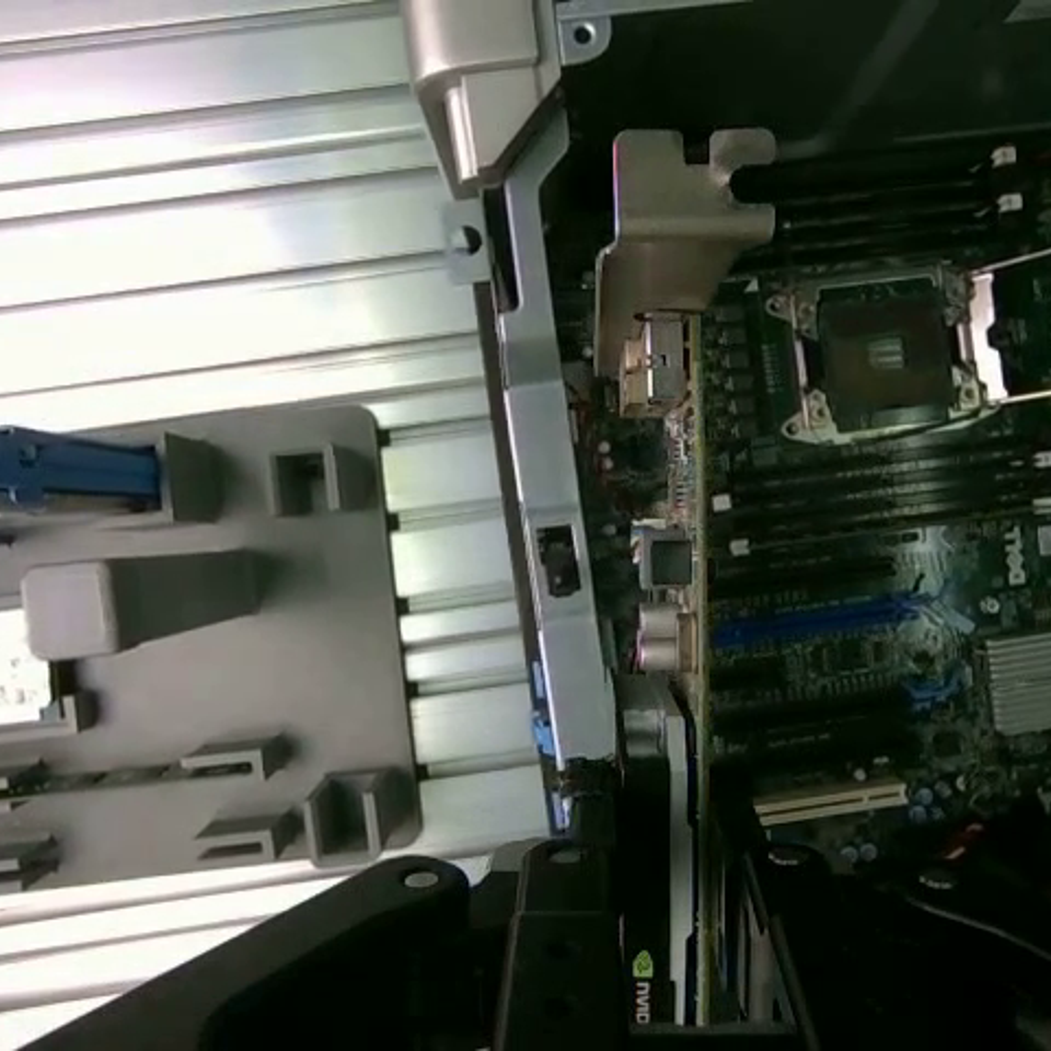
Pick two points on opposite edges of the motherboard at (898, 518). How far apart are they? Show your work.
Actual size ~ 29.0 cm
Endpoints: (851, 194), (944, 824)
Size in the image = sqrt((944 - 851)**2 + (824 - 194)**2) = 637 px
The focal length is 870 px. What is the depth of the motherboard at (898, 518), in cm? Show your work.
Depth = focal length * actual size / size in the image = 870 * 29.0 / 637 = 39.6 cm
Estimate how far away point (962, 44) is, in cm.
30.5
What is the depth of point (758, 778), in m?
0.40
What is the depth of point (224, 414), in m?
0.40
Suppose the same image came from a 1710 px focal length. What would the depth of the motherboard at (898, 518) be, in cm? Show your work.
Depth = focal length * actual size / size in the image = 1710 * 29.0 / 637 = 77.8 cm
